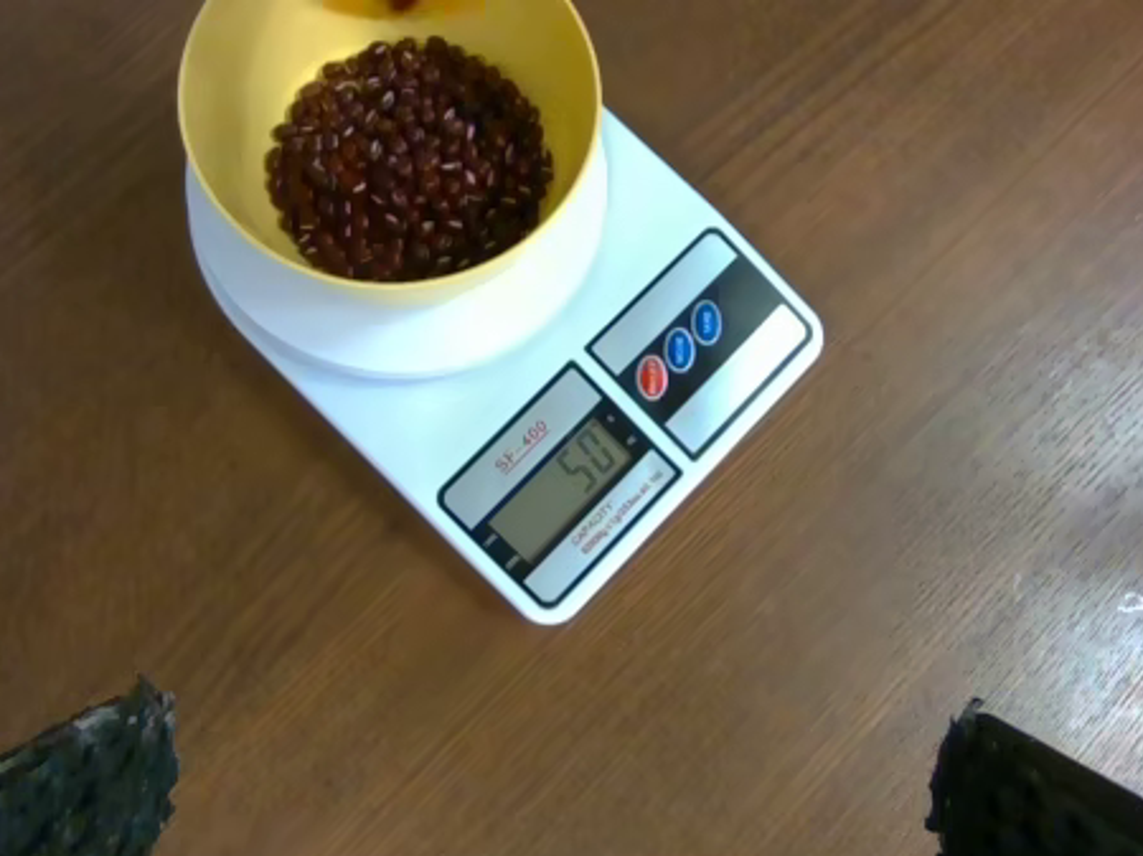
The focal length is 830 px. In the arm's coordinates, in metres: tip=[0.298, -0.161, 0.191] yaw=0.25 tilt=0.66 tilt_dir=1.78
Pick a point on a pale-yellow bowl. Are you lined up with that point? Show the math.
Pale-yellow bowl: pixel (265, 41)
Where the gripper would land, going straight down: (542, 666)
Offset right in the picture ≈ -0.092 m
Offset up in the picture ≈ 0.191 m
Picture right, in the arm's axes = (cos(yaw), sin(yaw)) = (cos(0.25), sin(0.25)) = (0.969, 0.247)
Picture up, in the arm's axes = (-sin(yaw), cos(yaw)) = (-0.247, 0.969)
Move = offset right × picture right + offset up × picture up = -0.092 × (0.969, 0.247) + 0.191 × (-0.247, 0.969) = (-0.136, 0.162) m
Goal = tip + move = (0.298, -0.161) + (-0.136, 0.162) = (0.162, 0.001) m
Length of the move = √((-0.136)² + 0.162²) = 0.212 m
Lined up (within 0.02 m)? 0.212 ≥ 0.02, so no
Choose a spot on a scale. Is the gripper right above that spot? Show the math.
Scale: pixel (547, 402)
Where the gripper would land, going straight down: (542, 666)
Offset right in the picture ≈ -0.001 m
Offset up in the picture ≈ 0.090 m
Picture right, in the arm's axes = (cos(yaw), sin(yaw)) = (cos(0.25), sin(0.25)) = (0.969, 0.247)
Picture up, in the arm's axes = (-sin(yaw), cos(yaw)) = (-0.247, 0.969)
Move = offset right × picture right + offset up × picture up = -0.001 × (0.969, 0.247) + 0.090 × (-0.247, 0.969) = (-0.023, 0.087) m
Goal = tip + move = (0.298, -0.161) + (-0.023, 0.087) = (0.275, -0.074) m
Length of the move = √((-0.023)² + 0.087²) = 0.090 m
Lined up (within 0.02 m)? 0.090 ≥ 0.02, so no
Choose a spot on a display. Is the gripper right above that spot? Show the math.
Display: pixel (585, 466)
Where the gripper would land, going straight down: (542, 666)
Offset right in the picture ≈ 0.012 m
Offset up in the picture ≈ 0.069 m
Picture right, in the arm's axes = (cos(yaw), sin(yaw)) = (cos(0.25), sin(0.25)) = (0.969, 0.247)
Picture up, in the arm's axes = (-sin(yaw), cos(yaw)) = (-0.247, 0.969)
Move = offset right × picture right + offset up × picture up = 0.012 × (0.969, 0.247) + 0.069 × (-0.247, 0.969) = (-0.005, 0.070) m
Goal = tip + move = (0.298, -0.161) + (-0.005, 0.070) = (0.293, -0.091) m
Length of the move = √((-0.005)² + 0.070²) = 0.070 m
Lined up (within 0.02 m)? 0.070 ≥ 0.02, so no
